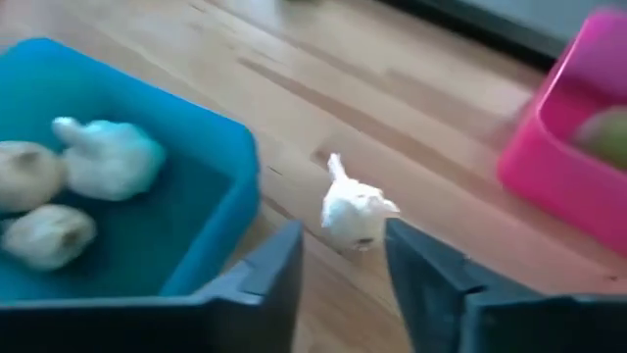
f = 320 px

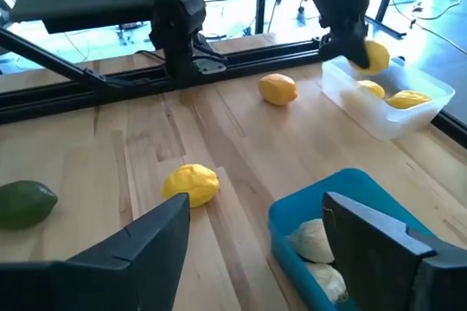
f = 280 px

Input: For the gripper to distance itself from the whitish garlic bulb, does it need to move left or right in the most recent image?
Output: left
